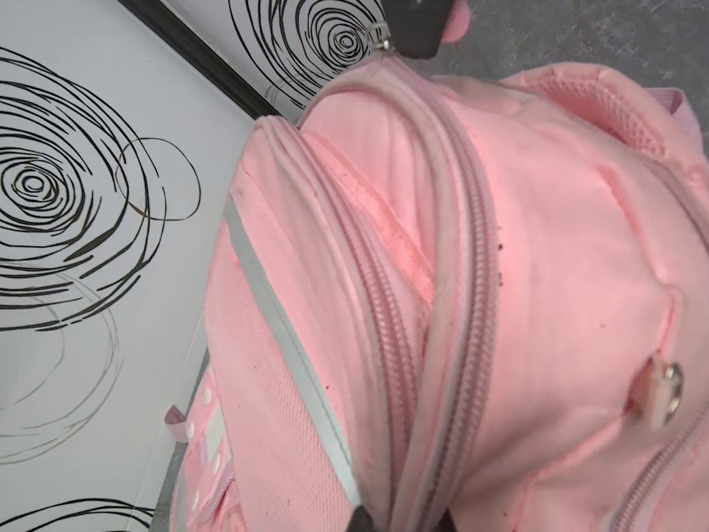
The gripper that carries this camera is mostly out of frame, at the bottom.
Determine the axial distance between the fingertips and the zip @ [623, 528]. 0.6 centimetres
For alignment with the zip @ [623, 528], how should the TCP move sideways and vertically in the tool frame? right: 6.0 centimetres; down: 1.1 centimetres
